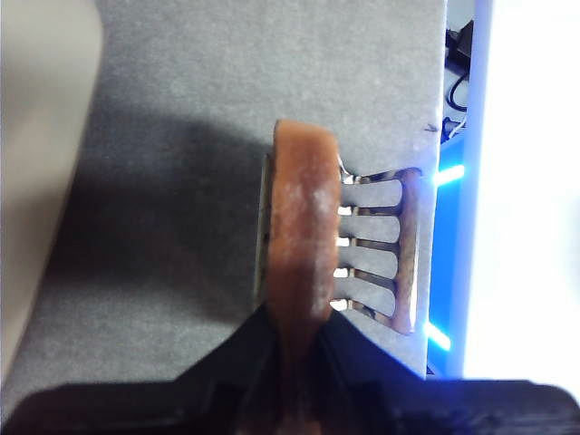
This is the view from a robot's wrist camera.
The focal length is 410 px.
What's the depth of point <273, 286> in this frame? About 10 centimetres.
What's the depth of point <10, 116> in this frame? About 15 centimetres.
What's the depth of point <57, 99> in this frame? About 18 centimetres.
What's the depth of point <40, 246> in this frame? About 20 centimetres.
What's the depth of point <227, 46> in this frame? About 24 centimetres.
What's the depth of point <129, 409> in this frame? About 5 centimetres.
